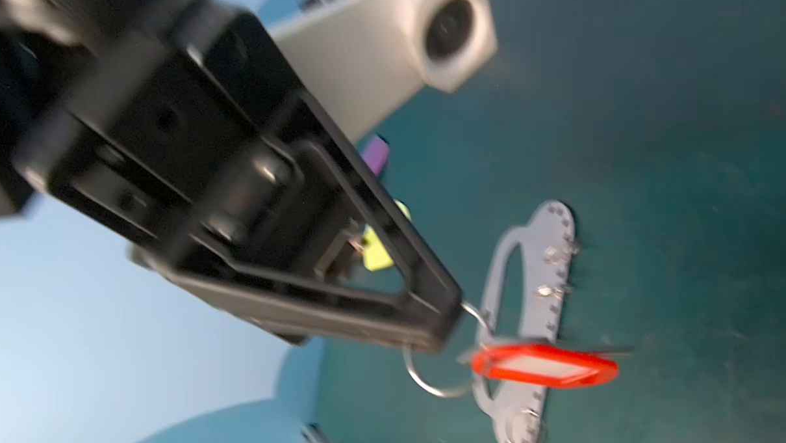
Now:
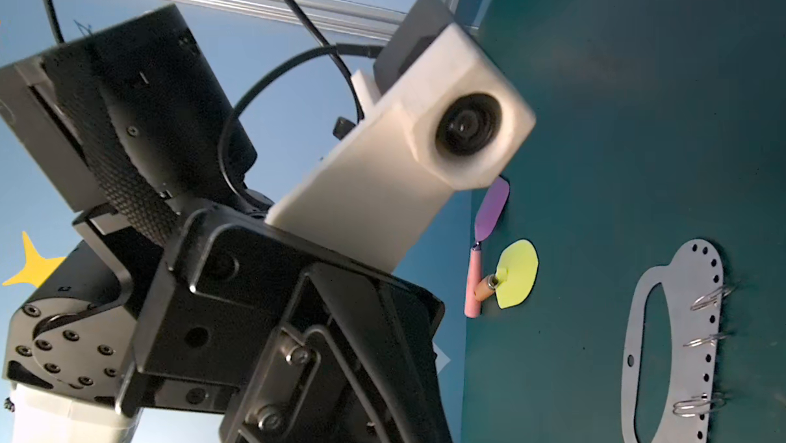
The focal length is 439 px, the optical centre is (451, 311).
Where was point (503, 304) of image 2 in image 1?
[370, 266]
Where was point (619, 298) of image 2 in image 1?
[482, 257]
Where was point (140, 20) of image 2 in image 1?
moved
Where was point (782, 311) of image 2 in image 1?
[615, 265]
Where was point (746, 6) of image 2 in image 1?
out of view
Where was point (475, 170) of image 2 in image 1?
moved
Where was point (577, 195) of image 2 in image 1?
[453, 159]
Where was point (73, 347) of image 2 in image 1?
moved
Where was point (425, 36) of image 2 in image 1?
moved
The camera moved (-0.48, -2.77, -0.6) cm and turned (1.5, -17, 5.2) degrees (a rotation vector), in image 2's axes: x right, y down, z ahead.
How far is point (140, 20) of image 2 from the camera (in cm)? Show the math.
Match in image 1: it moved, so can't triangulate
Depth ≈ 15.9 cm
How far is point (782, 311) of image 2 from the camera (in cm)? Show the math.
Match in image 1: (615, 265)
Lens distortion: small
Corrected for the turn = (615, 265) rotated by (-1.5, 17, -5.2) degrees = (781, 246)
Parallax in y = 246 - 311 = -65 px
Pixels from centre = 246 - 311 = -65 px
Depth = (focal length · move down - pixels from centre · move ahead) / parallax = (439 · (-2.77) - (-65) · (-0.6)) / (-65) = (-1216.03 - 39) / (-65) = -1255.03 / (-65) = 19.3 cm
